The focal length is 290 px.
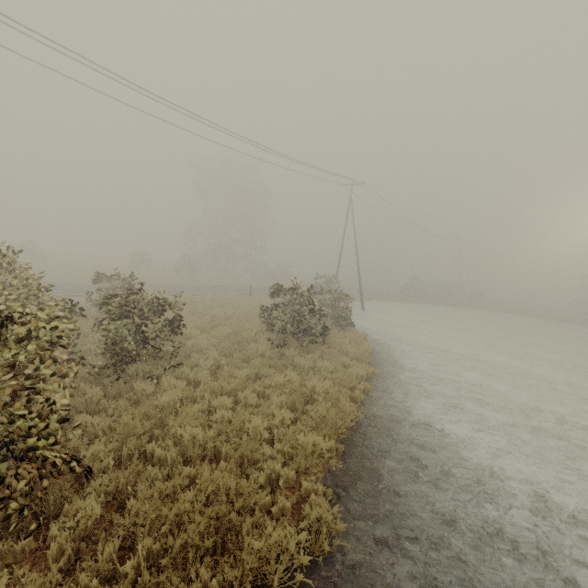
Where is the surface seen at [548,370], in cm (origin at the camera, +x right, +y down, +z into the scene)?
(1327, 401, 1536)

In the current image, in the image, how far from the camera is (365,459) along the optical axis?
5.99 meters

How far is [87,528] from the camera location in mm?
3721

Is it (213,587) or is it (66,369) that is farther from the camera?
(66,369)

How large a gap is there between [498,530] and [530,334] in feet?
93.1

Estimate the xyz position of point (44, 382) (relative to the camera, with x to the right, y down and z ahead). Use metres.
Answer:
(-3.72, 1.32, 4.38)

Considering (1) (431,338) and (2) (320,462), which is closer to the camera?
(2) (320,462)

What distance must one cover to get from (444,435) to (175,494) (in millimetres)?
6293

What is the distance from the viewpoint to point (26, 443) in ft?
11.2

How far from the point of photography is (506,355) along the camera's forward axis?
17.7 m

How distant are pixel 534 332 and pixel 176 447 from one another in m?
34.3

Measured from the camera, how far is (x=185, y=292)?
2433 centimetres

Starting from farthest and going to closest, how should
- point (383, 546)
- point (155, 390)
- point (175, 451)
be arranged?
point (155, 390) → point (175, 451) → point (383, 546)

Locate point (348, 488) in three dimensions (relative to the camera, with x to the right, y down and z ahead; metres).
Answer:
(0.96, 3.41, 5.15)

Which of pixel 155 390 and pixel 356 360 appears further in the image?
pixel 356 360

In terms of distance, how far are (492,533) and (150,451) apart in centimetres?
579

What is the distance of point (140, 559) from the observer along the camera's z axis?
11.2ft

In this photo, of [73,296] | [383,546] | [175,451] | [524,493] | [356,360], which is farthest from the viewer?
[73,296]

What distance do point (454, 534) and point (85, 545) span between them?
5.17 metres

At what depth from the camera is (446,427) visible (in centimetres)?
779

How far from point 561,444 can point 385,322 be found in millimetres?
15704

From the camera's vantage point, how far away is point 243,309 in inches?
763
